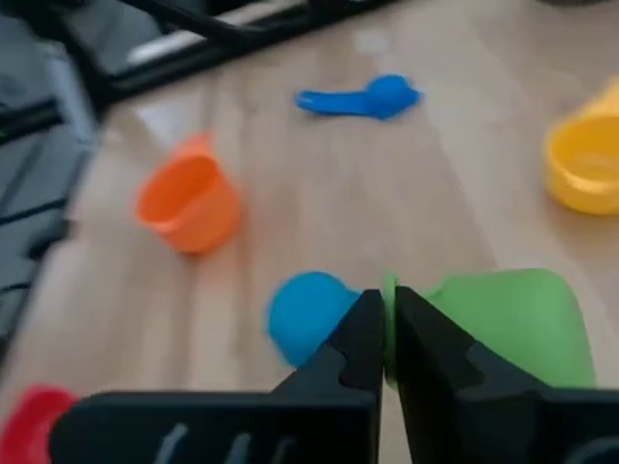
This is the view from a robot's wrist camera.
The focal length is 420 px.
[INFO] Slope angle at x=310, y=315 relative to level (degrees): 5
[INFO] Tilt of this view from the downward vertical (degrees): 44
